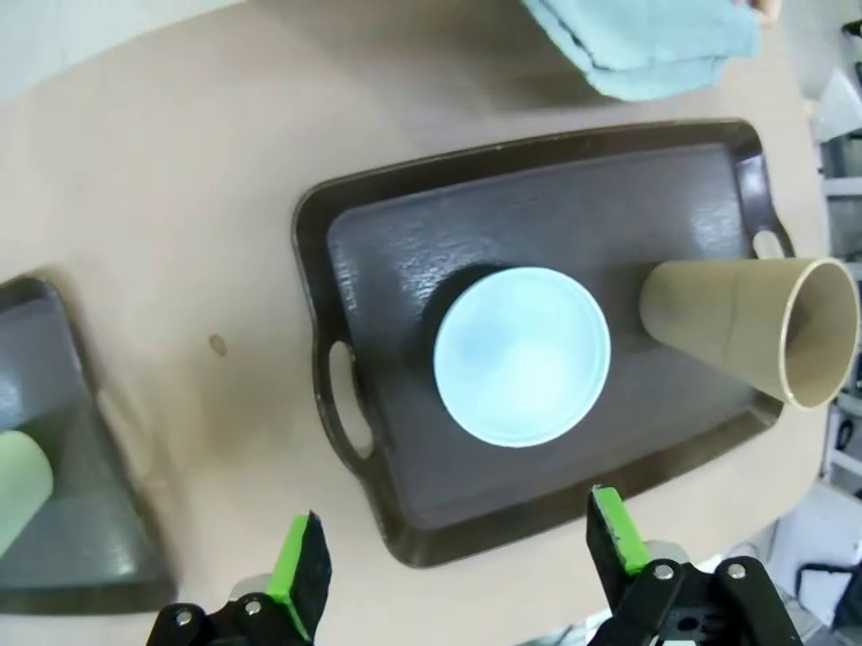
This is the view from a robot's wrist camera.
Q: Estimate how far from the lens the tan tumbler is.
[1] 48 centimetres
[2] 23 centimetres
[3] 11 centimetres
A: [2] 23 centimetres
Q: The light blue bowl width?
[1] 13 centimetres
[2] 26 centimetres
A: [1] 13 centimetres
Q: Could you work out the distance between the tan tumbler @ [754, 330] and the light blue bowl @ [521, 355]?
[1] 15 centimetres
[2] 9 centimetres
[3] 5 centimetres
A: [1] 15 centimetres
Q: Checking: how far is the light blue bowl from my camera right now?
[1] 47 centimetres
[2] 32 centimetres
[3] 69 centimetres
[4] 22 centimetres
A: [2] 32 centimetres
